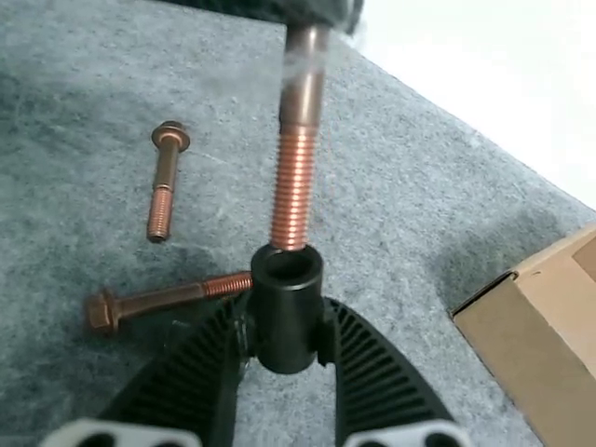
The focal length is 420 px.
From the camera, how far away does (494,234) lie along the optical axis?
0.309 m

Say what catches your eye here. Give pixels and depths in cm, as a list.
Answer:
- sleeve [286, 317]: 10.4 cm

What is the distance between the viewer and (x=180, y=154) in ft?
0.797

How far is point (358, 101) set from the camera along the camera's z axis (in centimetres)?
35.2

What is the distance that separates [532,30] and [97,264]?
35.8cm

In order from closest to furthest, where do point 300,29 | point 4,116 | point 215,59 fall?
point 300,29 < point 4,116 < point 215,59

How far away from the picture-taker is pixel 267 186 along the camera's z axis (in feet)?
0.830

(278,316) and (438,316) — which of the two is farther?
(438,316)

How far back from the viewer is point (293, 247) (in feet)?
0.331

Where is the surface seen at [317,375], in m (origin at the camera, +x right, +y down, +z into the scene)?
(0.004, 0.068, 0.190)

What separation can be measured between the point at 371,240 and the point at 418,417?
0.180 m

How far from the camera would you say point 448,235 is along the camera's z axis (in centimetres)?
28.8

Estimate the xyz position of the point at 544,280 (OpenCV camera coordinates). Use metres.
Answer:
(0.162, 0.039, 0.291)

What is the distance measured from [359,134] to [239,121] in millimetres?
97

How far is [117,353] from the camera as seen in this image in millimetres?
165

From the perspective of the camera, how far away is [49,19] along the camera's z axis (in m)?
0.277

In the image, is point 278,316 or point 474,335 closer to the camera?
point 278,316

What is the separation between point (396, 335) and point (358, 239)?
6.1 centimetres
